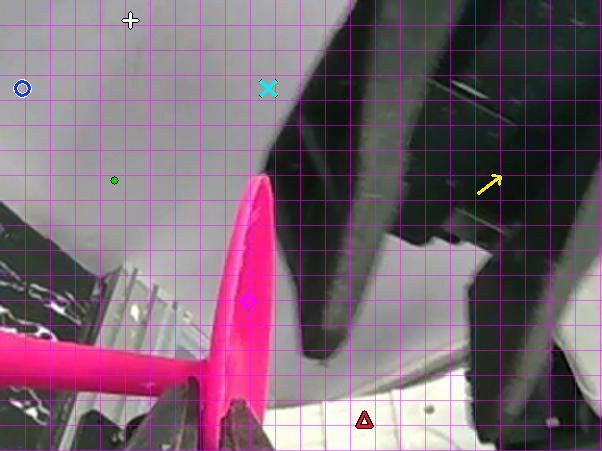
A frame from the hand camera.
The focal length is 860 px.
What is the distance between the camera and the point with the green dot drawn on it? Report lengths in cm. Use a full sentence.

The distance from the camera to the point with the green dot drawn on it is 79.3 cm.

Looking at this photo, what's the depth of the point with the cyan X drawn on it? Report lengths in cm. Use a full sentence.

The point with the cyan X drawn on it appears at a camera distance of 73.1 cm.

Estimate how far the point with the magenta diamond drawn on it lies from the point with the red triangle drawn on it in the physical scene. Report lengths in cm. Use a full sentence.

The straight-line distance between the point with the red triangle drawn on it and the point with the magenta diamond drawn on it is 42.8 cm.

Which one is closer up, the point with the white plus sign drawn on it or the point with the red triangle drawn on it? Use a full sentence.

Between the point with the white plus sign drawn on it and the point with the red triangle drawn on it, the one that comes first in depth is the point with the red triangle drawn on it.

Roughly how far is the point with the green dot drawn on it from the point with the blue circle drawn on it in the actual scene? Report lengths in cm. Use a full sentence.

The point with the green dot drawn on it and the point with the blue circle drawn on it sit about 11.7 cm from each other.

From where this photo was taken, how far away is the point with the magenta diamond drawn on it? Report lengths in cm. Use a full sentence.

The point with the magenta diamond drawn on it sits 16.1 cm from the camera.

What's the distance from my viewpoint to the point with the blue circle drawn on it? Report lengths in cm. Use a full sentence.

Relative to the camera, the point with the blue circle drawn on it sits at a depth of 73.6 cm.

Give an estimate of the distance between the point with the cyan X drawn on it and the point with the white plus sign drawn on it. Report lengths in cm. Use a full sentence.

The distance separating the point with the cyan X drawn on it and the point with the white plus sign drawn on it is roughly 12.5 cm.

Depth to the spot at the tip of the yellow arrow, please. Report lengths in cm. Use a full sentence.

The camera sees the spot at the tip of the yellow arrow at a depth of 27.0 cm.

